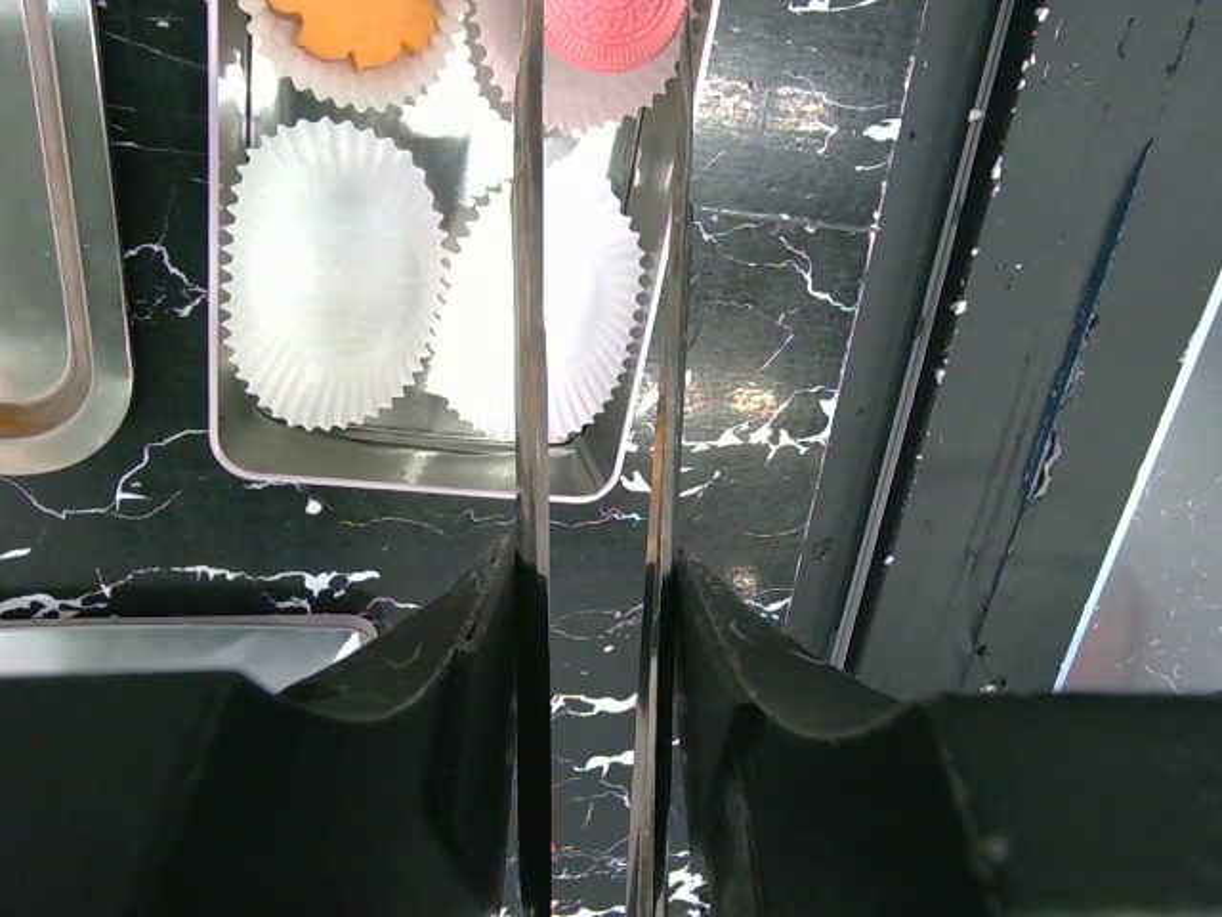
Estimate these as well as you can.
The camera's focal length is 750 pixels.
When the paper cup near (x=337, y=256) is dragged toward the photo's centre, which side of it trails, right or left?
left

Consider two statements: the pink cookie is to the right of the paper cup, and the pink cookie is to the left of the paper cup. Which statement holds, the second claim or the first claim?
the first claim

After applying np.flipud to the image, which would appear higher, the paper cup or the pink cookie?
the paper cup

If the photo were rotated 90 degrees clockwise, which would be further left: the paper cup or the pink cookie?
the paper cup

